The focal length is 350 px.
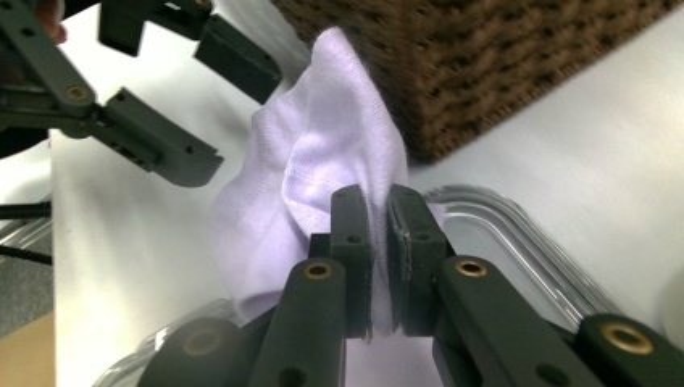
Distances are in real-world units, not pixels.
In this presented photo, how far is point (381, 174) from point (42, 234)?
1528 mm

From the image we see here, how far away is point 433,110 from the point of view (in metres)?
0.138

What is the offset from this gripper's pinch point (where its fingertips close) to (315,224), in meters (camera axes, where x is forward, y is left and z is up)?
(-0.004, 0.017, -0.003)

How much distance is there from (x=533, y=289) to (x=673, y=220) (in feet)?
0.193

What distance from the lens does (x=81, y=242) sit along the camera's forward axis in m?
0.195

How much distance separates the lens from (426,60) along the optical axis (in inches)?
4.64

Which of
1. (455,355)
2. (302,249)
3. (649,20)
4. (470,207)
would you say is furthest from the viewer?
(649,20)

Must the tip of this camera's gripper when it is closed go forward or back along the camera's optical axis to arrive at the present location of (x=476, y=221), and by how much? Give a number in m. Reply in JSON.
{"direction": "forward", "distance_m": 0.034}

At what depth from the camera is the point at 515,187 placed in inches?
5.92

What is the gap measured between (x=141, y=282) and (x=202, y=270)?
0.033 metres

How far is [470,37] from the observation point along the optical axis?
4.74 inches

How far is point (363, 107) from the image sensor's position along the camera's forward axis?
0.105 meters

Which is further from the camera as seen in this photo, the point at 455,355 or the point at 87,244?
the point at 87,244

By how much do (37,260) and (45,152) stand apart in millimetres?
1293

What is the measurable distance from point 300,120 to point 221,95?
0.422 ft

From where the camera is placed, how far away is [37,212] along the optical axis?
3.837ft

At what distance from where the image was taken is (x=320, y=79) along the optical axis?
111 millimetres

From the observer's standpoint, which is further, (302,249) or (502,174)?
(502,174)

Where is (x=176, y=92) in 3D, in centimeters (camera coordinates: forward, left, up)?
(24.9, 11.8, 7.1)

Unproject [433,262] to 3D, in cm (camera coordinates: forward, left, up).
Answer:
(7.3, -1.9, -1.5)

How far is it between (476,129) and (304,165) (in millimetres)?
87

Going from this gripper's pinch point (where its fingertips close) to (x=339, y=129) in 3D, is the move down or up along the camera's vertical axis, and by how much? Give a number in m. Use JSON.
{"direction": "up", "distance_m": 0.028}

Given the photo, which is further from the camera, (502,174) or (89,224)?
(89,224)

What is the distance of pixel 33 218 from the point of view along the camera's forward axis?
1.177 meters

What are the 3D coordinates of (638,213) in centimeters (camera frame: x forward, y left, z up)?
(13.3, -11.4, -0.8)

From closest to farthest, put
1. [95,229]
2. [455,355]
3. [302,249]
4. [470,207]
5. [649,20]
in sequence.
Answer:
[455,355] → [302,249] → [470,207] → [649,20] → [95,229]

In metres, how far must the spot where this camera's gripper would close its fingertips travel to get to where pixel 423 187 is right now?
0.057
